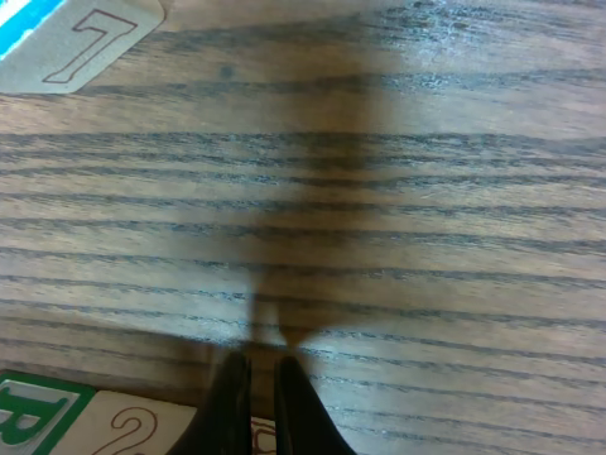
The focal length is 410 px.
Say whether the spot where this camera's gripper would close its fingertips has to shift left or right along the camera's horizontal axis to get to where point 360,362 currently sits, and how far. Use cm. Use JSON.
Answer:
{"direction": "right", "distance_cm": 2.1}

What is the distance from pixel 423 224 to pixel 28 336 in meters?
0.11

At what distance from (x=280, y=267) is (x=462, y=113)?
0.170 feet

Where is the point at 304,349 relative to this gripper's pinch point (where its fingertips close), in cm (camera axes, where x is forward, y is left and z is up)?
(1.0, -0.7, 0.3)

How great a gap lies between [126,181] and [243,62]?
38mm

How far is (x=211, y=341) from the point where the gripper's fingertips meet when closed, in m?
0.02

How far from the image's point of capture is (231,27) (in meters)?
0.08

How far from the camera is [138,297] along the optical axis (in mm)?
103

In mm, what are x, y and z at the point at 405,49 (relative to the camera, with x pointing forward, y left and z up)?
(83, -20, 36)

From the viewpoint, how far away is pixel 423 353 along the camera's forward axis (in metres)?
0.10

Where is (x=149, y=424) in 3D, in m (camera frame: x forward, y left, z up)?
(0.104, 0.040, -0.051)

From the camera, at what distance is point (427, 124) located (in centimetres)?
8.7

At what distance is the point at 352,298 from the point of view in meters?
0.10

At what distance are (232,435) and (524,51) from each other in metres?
0.09

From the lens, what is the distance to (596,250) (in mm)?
94

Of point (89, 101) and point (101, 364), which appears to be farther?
point (101, 364)

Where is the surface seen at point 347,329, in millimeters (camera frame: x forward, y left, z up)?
(103, -11, -25)

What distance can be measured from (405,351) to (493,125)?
0.185 feet

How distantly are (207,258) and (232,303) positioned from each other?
13 millimetres

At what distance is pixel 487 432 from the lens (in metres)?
0.11

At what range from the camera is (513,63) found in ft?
0.27

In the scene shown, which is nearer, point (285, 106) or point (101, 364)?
point (285, 106)

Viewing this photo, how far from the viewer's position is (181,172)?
9.3cm
